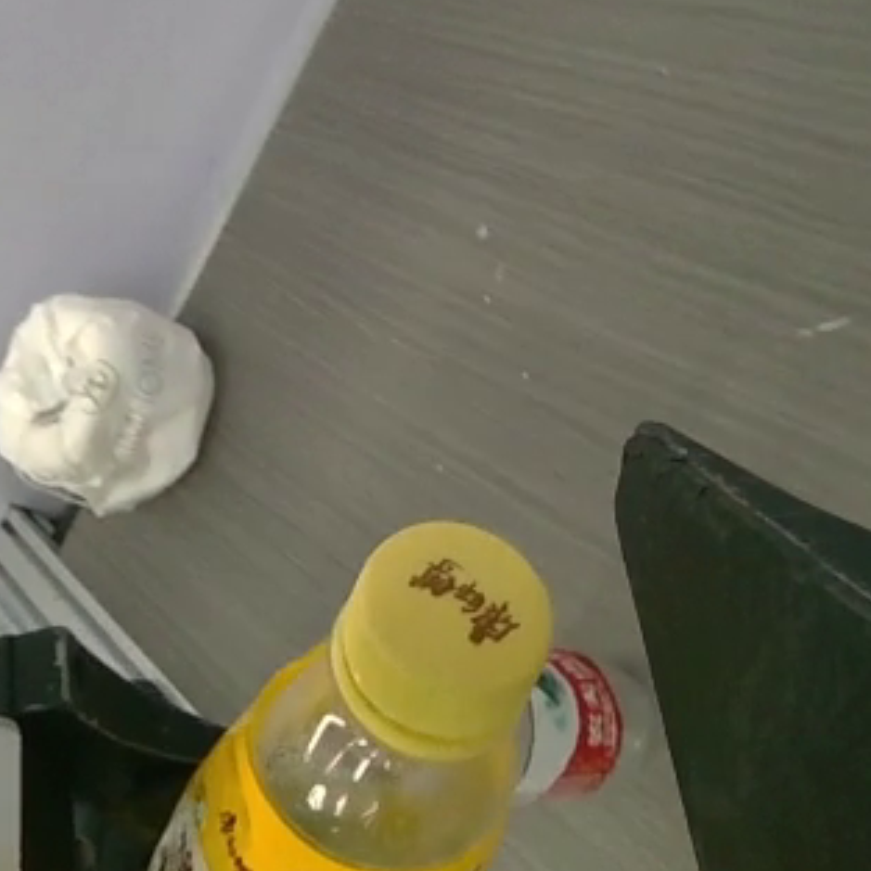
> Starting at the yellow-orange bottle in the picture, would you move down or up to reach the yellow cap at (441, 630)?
up
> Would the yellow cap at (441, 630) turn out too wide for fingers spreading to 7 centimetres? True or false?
false
